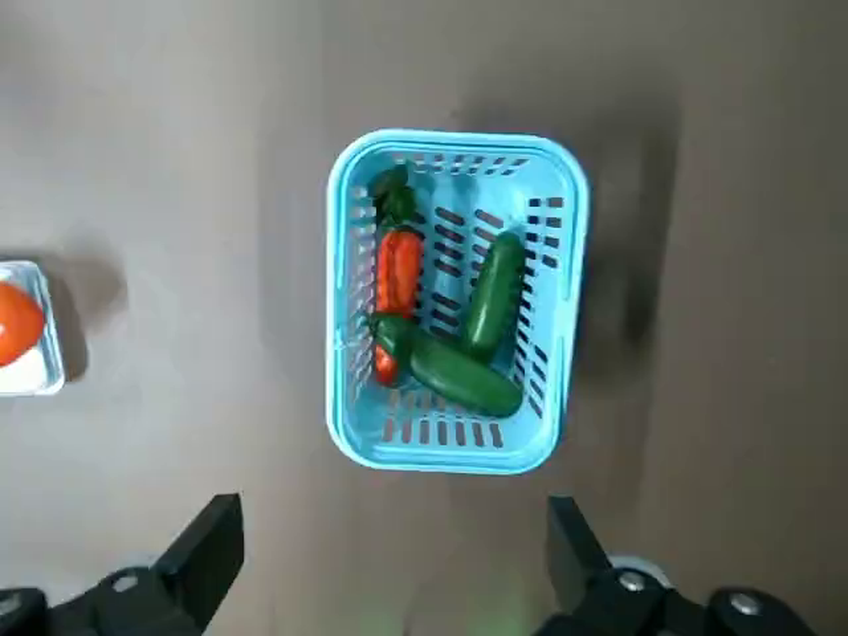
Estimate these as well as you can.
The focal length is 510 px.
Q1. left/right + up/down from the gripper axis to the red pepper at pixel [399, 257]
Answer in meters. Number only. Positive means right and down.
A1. -0.019, -0.075

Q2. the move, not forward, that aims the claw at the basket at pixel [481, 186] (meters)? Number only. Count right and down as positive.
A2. 0.065, -0.149

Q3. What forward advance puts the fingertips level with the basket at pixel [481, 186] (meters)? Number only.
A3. 0.399

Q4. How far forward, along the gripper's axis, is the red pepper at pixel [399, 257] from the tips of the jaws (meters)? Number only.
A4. 0.368

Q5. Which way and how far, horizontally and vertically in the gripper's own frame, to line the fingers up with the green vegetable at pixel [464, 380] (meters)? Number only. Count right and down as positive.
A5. 0.045, 0.044

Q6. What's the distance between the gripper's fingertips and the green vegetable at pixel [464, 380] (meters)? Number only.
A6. 0.347

